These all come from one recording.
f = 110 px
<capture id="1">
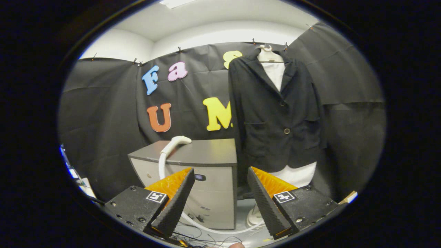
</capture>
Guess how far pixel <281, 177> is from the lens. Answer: 39.7 centimetres
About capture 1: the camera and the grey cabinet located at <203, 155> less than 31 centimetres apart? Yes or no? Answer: no
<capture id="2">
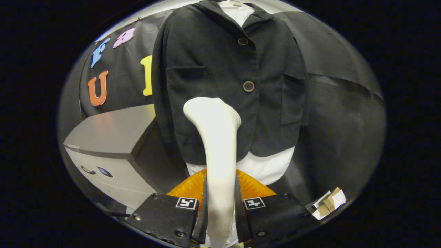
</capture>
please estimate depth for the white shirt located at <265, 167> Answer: 29.6 centimetres
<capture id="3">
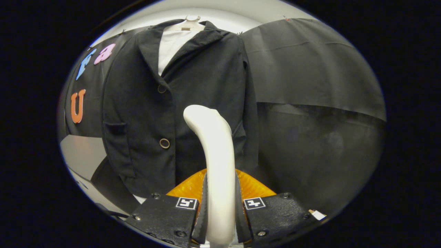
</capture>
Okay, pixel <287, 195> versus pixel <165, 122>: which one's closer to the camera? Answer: pixel <287, 195>
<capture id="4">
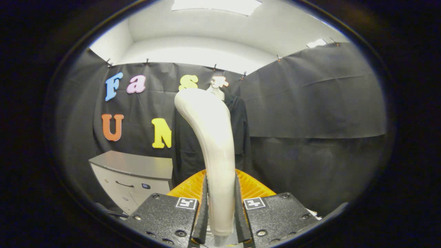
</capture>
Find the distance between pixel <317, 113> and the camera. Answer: 46.9 centimetres
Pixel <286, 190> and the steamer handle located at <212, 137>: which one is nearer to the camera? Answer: the steamer handle located at <212, 137>
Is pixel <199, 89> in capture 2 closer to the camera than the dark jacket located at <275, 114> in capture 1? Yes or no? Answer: yes
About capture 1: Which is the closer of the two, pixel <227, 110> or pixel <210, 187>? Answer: pixel <210, 187>
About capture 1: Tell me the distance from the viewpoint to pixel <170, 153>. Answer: 46.2 centimetres
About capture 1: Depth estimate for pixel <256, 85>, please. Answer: 41.8 centimetres
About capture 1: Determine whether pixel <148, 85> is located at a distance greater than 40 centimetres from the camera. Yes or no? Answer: yes
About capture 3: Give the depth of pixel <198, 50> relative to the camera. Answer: 19.6 centimetres
